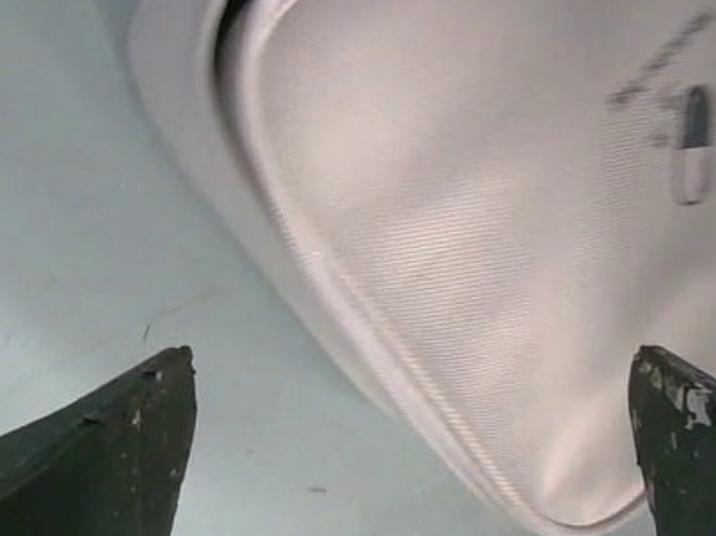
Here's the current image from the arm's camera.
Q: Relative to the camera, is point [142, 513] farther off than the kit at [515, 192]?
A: No.
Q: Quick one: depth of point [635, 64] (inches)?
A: 9.4 in from the camera.
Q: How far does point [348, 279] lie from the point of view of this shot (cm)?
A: That's 21.4 cm.
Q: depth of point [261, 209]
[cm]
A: Close to 20.6 cm.
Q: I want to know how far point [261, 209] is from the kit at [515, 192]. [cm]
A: 7.6 cm or so.
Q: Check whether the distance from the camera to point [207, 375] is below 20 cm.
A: No.
